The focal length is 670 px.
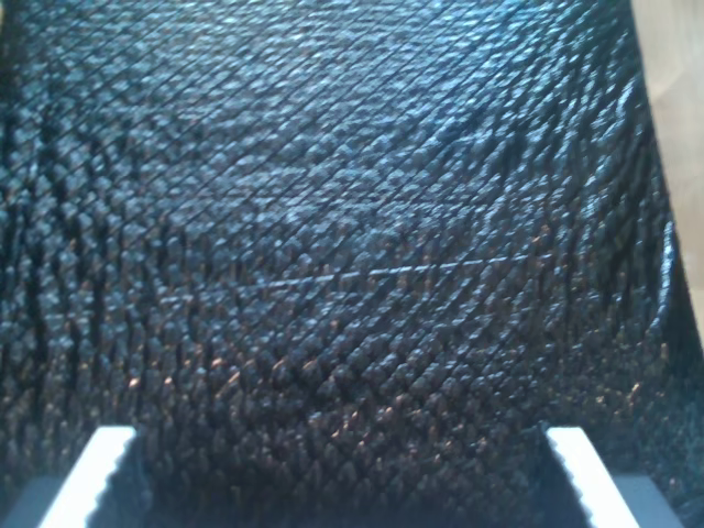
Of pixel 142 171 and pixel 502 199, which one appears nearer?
pixel 142 171

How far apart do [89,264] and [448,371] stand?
0.489ft

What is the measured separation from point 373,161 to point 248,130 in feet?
0.191

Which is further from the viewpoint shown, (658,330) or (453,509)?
(658,330)

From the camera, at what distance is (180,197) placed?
0.283 meters

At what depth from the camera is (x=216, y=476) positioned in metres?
0.247

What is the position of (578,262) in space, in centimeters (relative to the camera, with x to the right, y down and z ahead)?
(10.2, -0.3, 30.6)

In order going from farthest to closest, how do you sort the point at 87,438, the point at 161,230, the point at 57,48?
the point at 57,48
the point at 161,230
the point at 87,438

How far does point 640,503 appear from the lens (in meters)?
0.111

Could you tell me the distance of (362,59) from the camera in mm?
329

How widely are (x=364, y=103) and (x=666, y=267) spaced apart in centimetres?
16.2

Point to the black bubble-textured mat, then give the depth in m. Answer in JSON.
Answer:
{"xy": [331, 243], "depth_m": 0.287}

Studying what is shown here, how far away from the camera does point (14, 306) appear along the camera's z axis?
25.7 cm

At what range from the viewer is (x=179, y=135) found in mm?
295

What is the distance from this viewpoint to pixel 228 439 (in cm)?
25.1

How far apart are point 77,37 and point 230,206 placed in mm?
108

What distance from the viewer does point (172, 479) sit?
244 mm

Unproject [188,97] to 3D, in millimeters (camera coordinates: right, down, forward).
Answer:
(-74, -77, 303)
